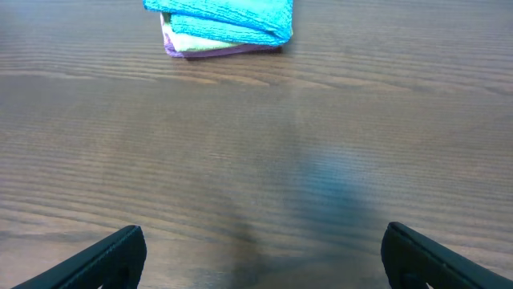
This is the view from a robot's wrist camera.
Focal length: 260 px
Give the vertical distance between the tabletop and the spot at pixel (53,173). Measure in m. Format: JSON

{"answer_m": 0.000}

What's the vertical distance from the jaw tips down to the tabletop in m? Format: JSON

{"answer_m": 0.105}

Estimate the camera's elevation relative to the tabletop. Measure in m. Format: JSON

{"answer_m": 0.202}

